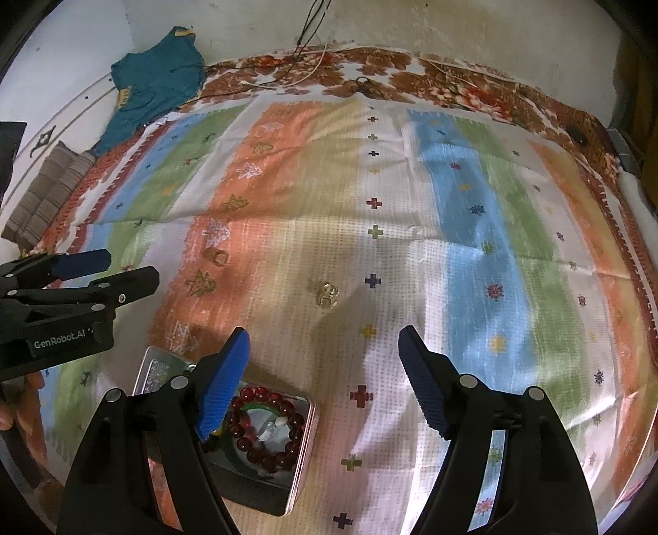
closer: the tin seen at (304, 445) or the surface at (353, 350): The tin seen at (304, 445).
the surface at (274, 301) distance from lens: 25.2 cm.
the surface at (394, 243) z distance from camera: 26.8 cm.
closer: the surface at (434, 138) or the surface at (532, 355): The surface at (532, 355).
the surface at (389, 346) camera depth: 21.6 cm.
Euclidean distance the tin seen at (304, 445) to the surface at (434, 138): 49.5 cm.
